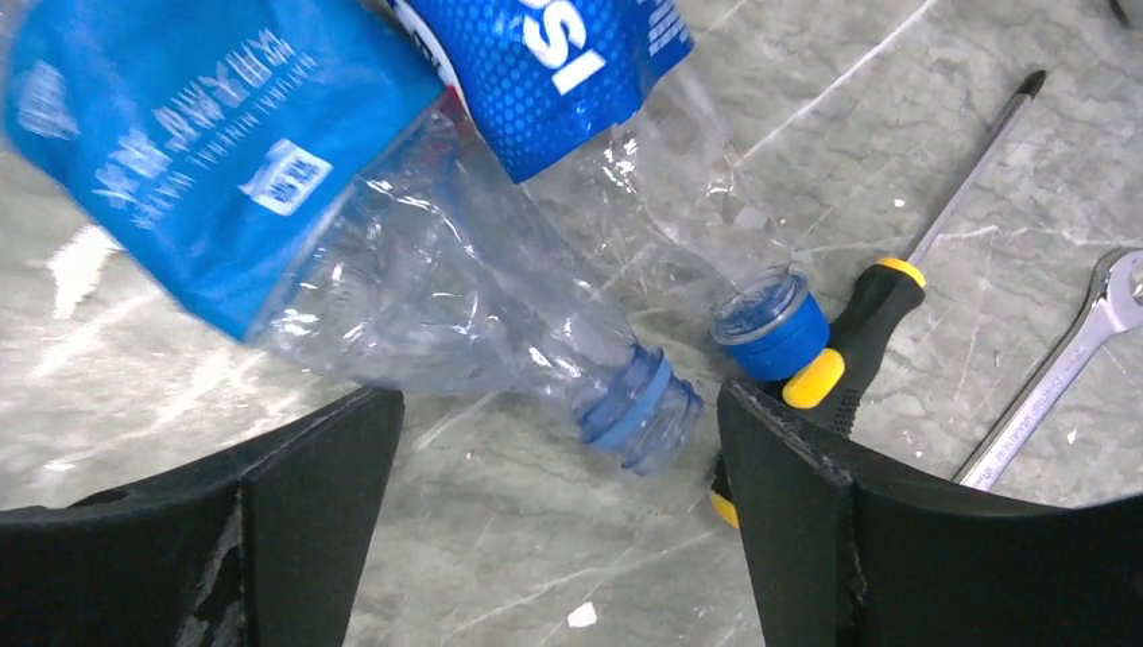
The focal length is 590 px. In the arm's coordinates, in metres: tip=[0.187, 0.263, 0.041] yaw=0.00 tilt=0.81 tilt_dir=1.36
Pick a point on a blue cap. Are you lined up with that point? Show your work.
Blue cap: pixel (771, 353)
Going straight down, the gripper lands at: (555, 389)
Error right in the picture ≈ 0.065 m
Error up in the picture ≈ 0.007 m
Picture right, in the arm's axes = (cos(yaw), sin(yaw)) = (cos(0.00), sin(0.00)) = (1.000, 0.000)
Picture up, in the arm's axes = (-sin(yaw), cos(yaw)) = (0.000, 1.000)
Move = error right · picture right + error up · picture up = 0.065 · (1.000, 0.000) + 0.007 · (0.000, 1.000) = (0.065, 0.007) m
Target = tip + move = (0.187, 0.263) + (0.065, 0.007) = (0.252, 0.270) m
Distance to move = √(0.065² + 0.007²) = 0.065 m
Lined up (within 0.02 m)? 0.065 ≥ 0.02, so no
